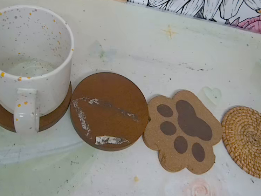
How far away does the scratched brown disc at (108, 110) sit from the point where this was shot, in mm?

320 mm

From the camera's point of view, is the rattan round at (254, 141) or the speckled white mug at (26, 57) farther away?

the rattan round

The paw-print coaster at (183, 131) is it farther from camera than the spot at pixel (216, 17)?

nope

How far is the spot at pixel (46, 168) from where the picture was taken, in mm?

275 mm

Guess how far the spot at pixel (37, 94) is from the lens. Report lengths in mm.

218 mm

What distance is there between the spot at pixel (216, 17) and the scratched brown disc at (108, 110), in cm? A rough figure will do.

35 cm

